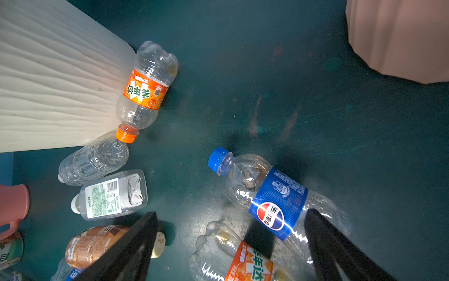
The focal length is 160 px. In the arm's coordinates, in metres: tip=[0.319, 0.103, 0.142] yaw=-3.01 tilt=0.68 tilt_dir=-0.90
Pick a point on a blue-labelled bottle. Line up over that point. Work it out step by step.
Blue-labelled bottle: pixel (262, 191)
Where the gripper would land: (251, 187)
Offset right in the picture ~ 0.011 m
Offset up in the picture ~ -0.002 m
Picture right, in the arm's axes = (cos(yaw), sin(yaw)) = (cos(-3.01), sin(-3.01)) = (-0.991, -0.131)
Picture up, in the arm's axes = (-sin(yaw), cos(yaw)) = (0.131, -0.991)
Move = offset right * picture right + offset up * picture up = 0.011 * (-0.991, -0.131) + (-0.002) * (0.131, -0.991) = (-0.011, 0.001) m
Goal = tip + move = (0.319, 0.103) + (-0.011, 0.001) = (0.308, 0.104) m
Length of the move = sqrt((-0.011)**2 + 0.001**2) = 0.011 m
Lined up already (within 0.02 m)? 0.011 < 0.02, so yes
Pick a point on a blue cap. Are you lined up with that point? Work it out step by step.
Blue cap: pixel (219, 153)
Where the gripper would land: (251, 187)
Offset right in the picture ~ -0.045 m
Offset up in the picture ~ 0.032 m
Picture right, in the arm's axes = (cos(yaw), sin(yaw)) = (cos(-3.01), sin(-3.01)) = (-0.991, -0.131)
Picture up, in the arm's axes = (-sin(yaw), cos(yaw)) = (0.131, -0.991)
Move = offset right * picture right + offset up * picture up = -0.045 * (-0.991, -0.131) + 0.032 * (0.131, -0.991) = (0.049, -0.026) m
Goal = tip + move = (0.319, 0.103) + (0.049, -0.026) = (0.368, 0.077) m
Length of the move = sqrt(0.049**2 + (-0.026)**2) = 0.055 m
Lined up (within 0.02 m)? 0.055 >= 0.02, so no
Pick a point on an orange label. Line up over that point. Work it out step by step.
Orange label: pixel (145, 92)
Where the gripper would land: (251, 187)
Offset right in the picture ~ -0.160 m
Offset up in the picture ~ 0.116 m
Picture right, in the arm's axes = (cos(yaw), sin(yaw)) = (cos(-3.01), sin(-3.01)) = (-0.991, -0.131)
Picture up, in the arm's axes = (-sin(yaw), cos(yaw)) = (0.131, -0.991)
Move = offset right * picture right + offset up * picture up = -0.160 * (-0.991, -0.131) + 0.116 * (0.131, -0.991) = (0.174, -0.094) m
Goal = tip + move = (0.319, 0.103) + (0.174, -0.094) = (0.493, 0.009) m
Length of the move = sqrt(0.174**2 + (-0.094)**2) = 0.198 m
Lined up already (within 0.02 m)? 0.198 >= 0.02, so no
